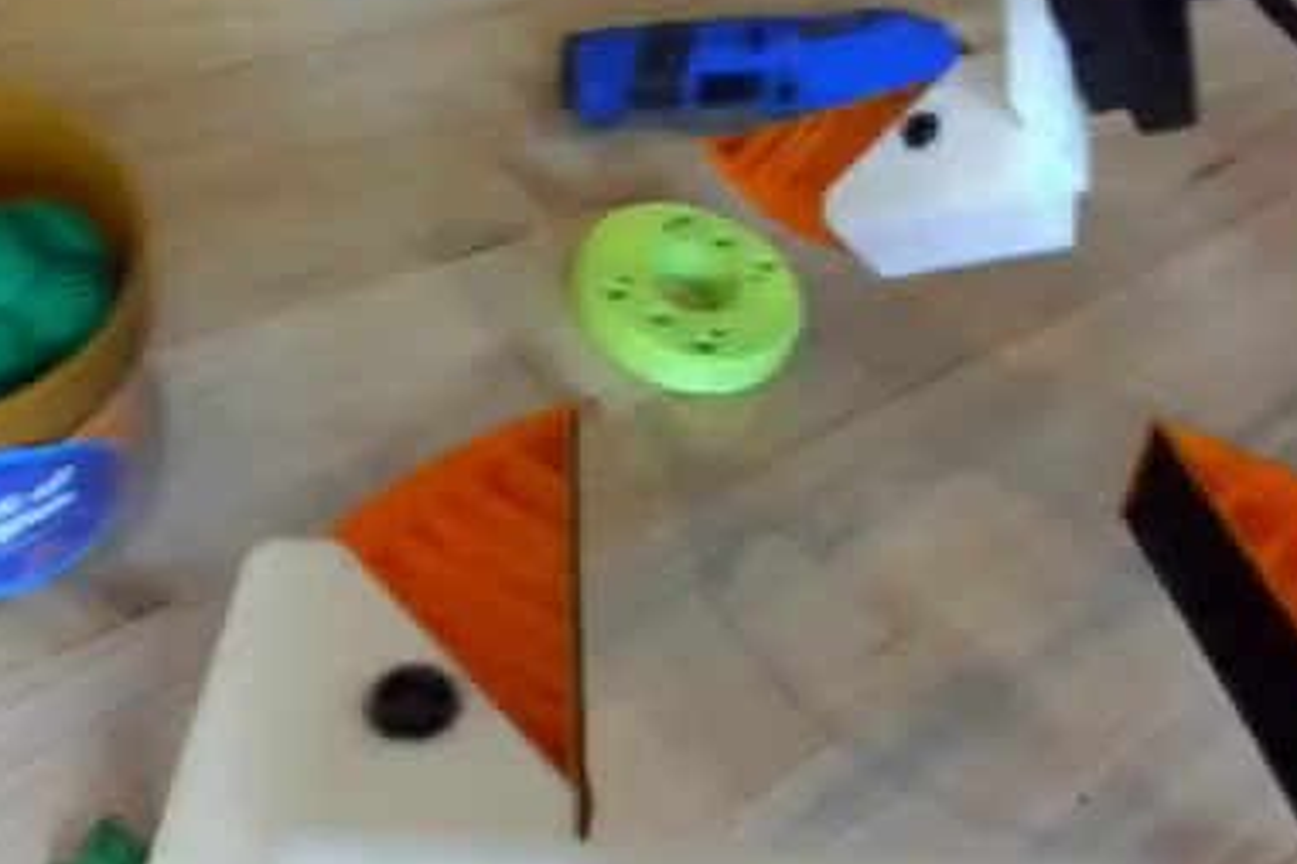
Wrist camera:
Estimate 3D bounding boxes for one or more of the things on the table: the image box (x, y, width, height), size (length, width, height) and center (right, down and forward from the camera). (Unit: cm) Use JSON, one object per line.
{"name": "lime green ring", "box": [567, 201, 235, 192], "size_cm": [8.6, 8.1, 2.2], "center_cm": [1.3, -4.7, 48.0]}

